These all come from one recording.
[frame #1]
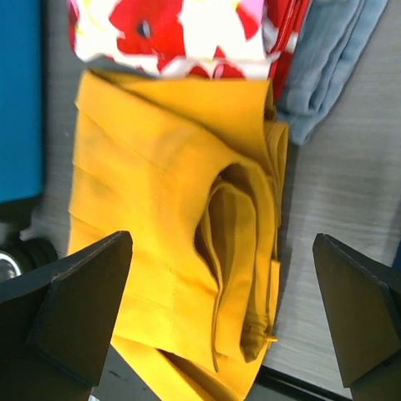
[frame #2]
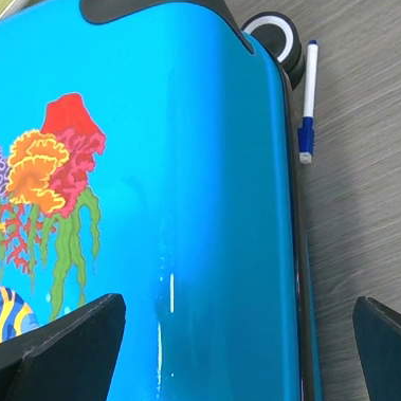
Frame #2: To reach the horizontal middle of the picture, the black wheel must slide left.
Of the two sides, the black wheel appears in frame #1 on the left.
